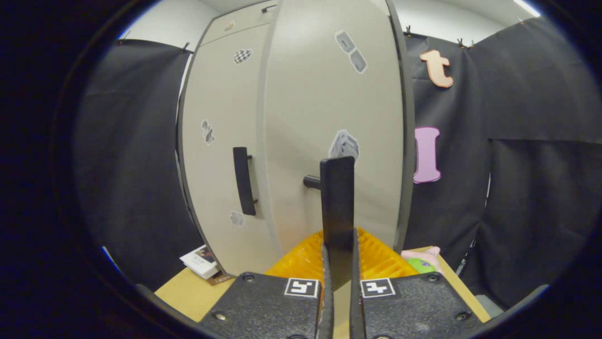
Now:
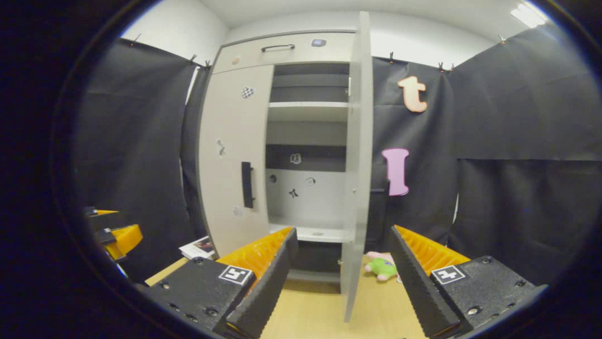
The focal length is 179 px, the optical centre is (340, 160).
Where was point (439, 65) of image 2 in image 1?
[459, 41]
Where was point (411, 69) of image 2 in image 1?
[432, 44]
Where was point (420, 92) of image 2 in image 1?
[445, 67]
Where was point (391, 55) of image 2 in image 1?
[408, 29]
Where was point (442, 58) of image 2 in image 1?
[461, 35]
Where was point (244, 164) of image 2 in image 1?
[237, 150]
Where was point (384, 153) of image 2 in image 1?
[415, 133]
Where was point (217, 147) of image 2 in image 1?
[203, 130]
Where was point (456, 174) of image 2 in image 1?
[488, 157]
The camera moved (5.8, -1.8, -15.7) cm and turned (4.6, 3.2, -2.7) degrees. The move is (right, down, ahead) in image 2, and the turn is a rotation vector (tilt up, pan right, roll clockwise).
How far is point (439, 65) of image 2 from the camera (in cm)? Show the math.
In image 1: (459, 41)
Lens distortion: too large to triangulate
Estimated depth ≈ 100.2 cm
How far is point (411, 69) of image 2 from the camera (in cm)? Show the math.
In image 1: (432, 44)
Lens distortion: too large to triangulate
Estimated depth ≈ 100.5 cm
